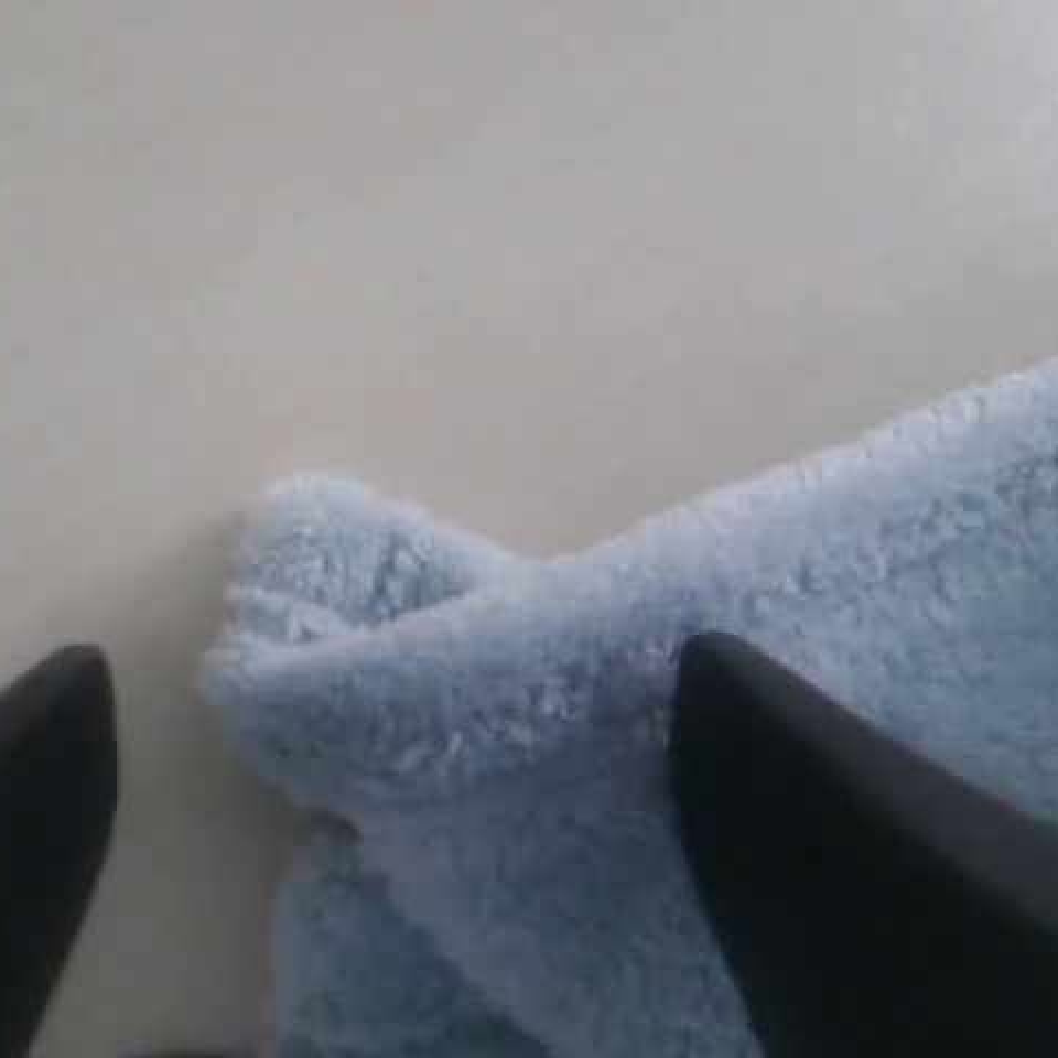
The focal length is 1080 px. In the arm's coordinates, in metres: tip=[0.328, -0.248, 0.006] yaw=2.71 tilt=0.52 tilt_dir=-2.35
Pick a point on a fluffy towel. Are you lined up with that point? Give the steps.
Fluffy towel: at (455, 695)
Where the gripper would land: (400, 762)
Gap right in the image: about 0.006 m
Gap up in the image: about 0.008 m
Image right, in the arm's axes = (cos(yaw), sin(yaw)) = (cos(2.71), sin(2.71)) = (-0.908, 0.418)
Image up, in the arm's axes = (-sin(yaw), cos(yaw)) = (-0.418, -0.908)
Move = gap right * image right + gap up * image up = 0.006 * (-0.908, 0.418) + 0.008 * (-0.418, -0.908) = (-0.009, -0.005) m
Target = tip + move = (0.328, -0.248) + (-0.009, -0.005) = (0.319, -0.253) m
Length of the move = sqrt((-0.009)^2 + (-0.005)^2) = 0.010 m
Lined up (within 0.02 m)? 0.010 < 0.02, so yes
